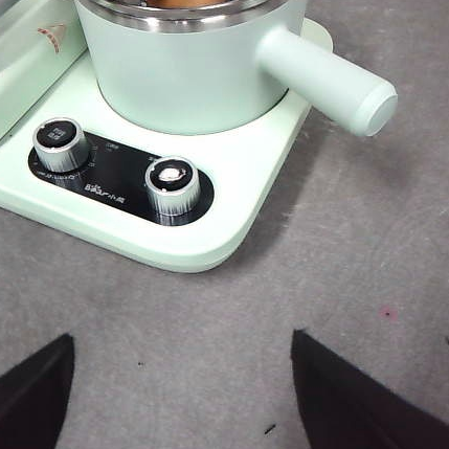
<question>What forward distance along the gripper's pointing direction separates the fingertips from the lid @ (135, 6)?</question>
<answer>about 0.188 metres</answer>
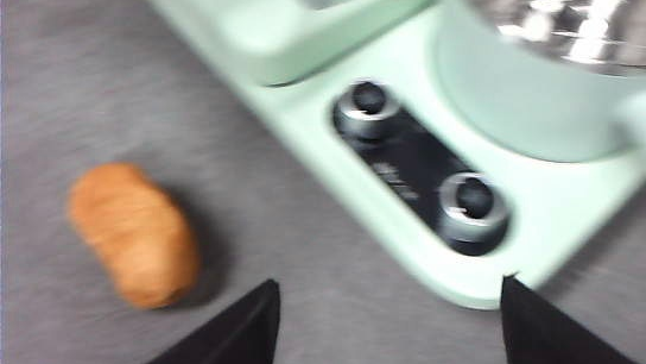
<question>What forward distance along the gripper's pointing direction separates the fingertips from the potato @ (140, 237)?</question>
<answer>about 0.154 metres</answer>
